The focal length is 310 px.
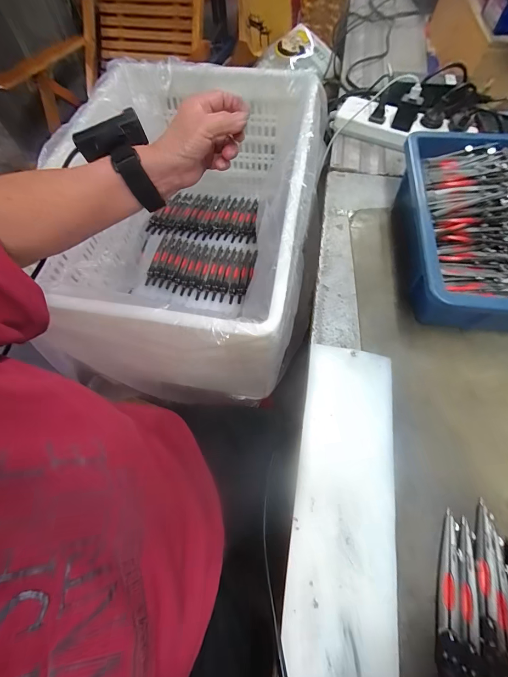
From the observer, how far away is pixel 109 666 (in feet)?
0.59

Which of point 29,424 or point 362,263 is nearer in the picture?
point 29,424

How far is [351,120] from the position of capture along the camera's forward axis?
52.5 centimetres

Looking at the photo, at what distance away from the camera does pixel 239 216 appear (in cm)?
65.7

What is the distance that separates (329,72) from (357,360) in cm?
75.3

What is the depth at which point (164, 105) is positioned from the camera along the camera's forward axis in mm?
536

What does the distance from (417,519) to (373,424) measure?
0.302 ft

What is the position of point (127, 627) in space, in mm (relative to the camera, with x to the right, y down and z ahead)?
(-79, 179, 196)

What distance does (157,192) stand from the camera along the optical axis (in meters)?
0.33

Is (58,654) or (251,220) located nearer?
(58,654)

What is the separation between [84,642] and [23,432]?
11.9 centimetres

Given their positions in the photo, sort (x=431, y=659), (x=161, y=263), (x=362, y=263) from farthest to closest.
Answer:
(x=161, y=263) → (x=362, y=263) → (x=431, y=659)

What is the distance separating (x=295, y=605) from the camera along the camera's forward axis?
27.5cm

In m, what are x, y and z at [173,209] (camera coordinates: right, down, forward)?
(-0.181, -0.289, 0.676)

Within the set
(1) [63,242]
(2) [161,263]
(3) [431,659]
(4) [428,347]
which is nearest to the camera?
(3) [431,659]

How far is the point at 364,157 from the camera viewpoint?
526mm

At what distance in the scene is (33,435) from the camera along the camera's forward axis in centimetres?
19.1

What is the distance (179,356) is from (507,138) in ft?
1.73

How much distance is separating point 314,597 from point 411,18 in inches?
43.83

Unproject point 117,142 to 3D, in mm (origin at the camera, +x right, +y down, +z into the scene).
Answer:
(-138, -198, 302)

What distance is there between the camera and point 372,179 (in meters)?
0.50

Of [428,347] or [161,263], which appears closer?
[428,347]

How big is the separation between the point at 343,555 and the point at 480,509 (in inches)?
5.55
